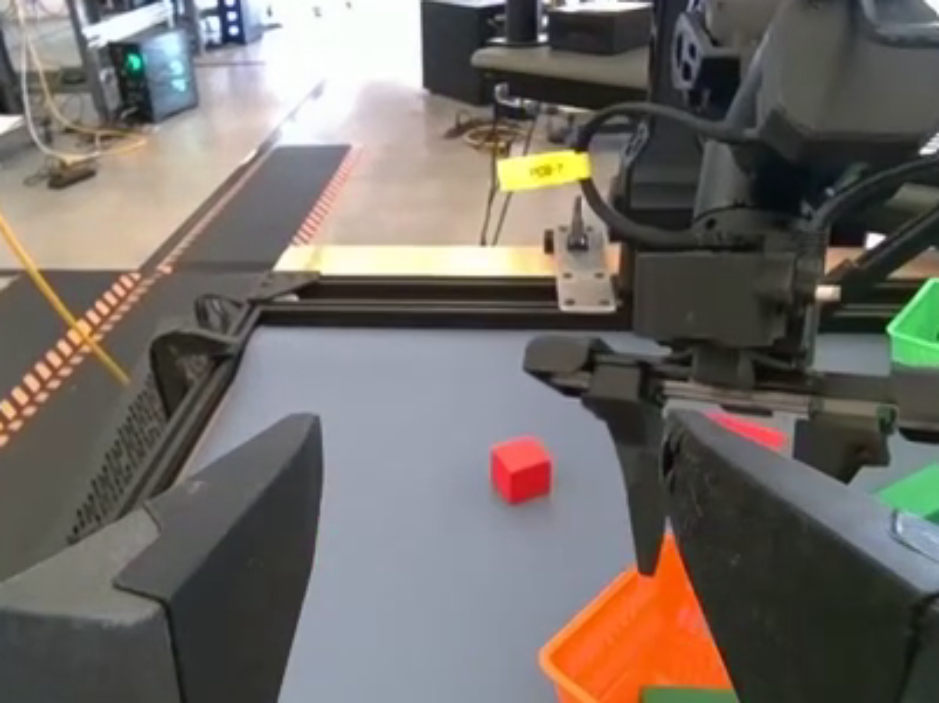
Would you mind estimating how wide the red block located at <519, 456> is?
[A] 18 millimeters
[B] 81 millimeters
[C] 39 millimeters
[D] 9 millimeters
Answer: C
